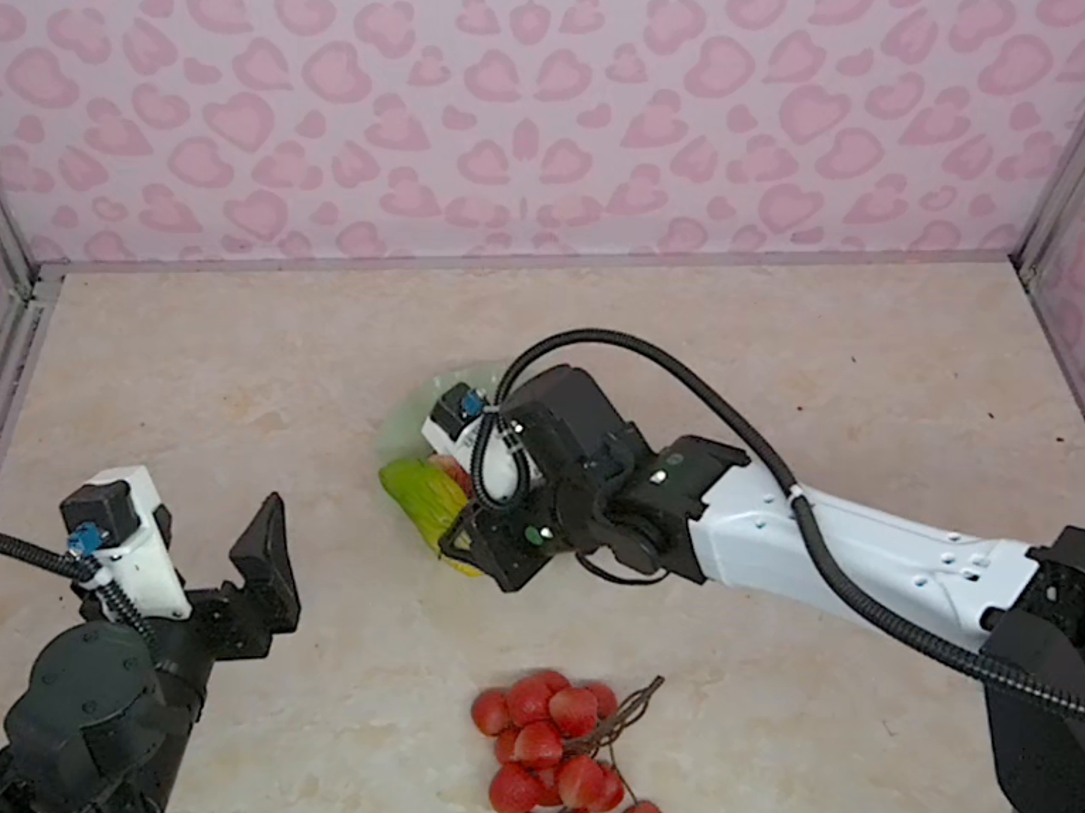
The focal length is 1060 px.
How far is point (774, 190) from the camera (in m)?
1.20
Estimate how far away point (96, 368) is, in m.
1.16
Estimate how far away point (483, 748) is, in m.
0.87
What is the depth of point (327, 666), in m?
0.93
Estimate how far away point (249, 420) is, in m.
1.10
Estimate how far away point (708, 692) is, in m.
0.91
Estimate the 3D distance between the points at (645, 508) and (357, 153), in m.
0.65
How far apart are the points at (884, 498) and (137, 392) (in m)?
0.77
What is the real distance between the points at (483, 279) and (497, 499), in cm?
50.4
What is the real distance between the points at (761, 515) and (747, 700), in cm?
37.7
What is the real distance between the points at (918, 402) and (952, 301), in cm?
16.6
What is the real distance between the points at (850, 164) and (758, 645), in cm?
55.0
